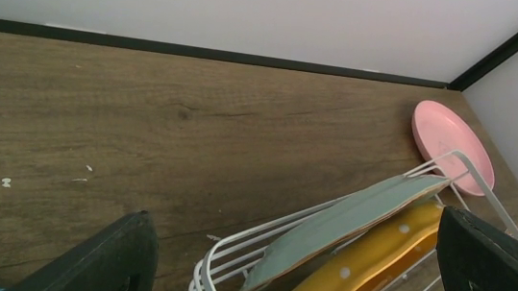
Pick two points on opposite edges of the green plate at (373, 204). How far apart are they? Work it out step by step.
True size: about 15.1 cm
Opposite edges: (251, 270), (429, 174)
Apparent size = sqrt((429 - 251)^2 + (270 - 174)^2) = 202 px
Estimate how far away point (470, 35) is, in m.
0.804
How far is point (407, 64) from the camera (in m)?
0.813
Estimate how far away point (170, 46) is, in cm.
51.1
